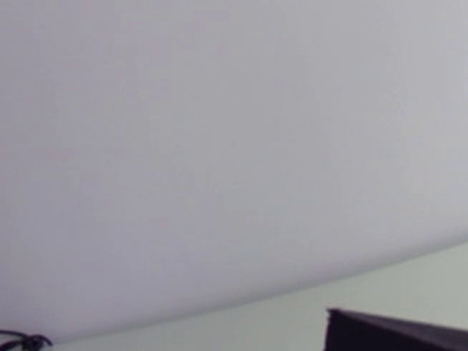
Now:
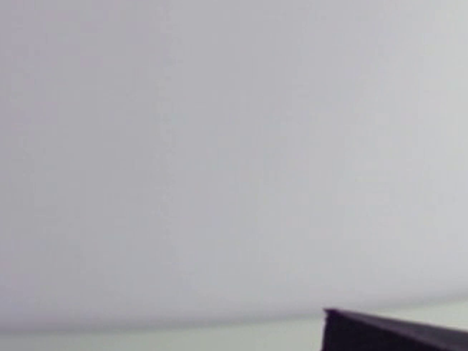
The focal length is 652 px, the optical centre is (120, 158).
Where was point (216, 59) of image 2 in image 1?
out of view
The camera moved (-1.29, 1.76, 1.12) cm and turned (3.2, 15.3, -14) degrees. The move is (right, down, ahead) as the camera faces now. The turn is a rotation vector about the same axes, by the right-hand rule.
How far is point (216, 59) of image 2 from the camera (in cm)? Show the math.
In image 1: out of view, so can't triangulate
Depth by eye ≈ 77.6 cm
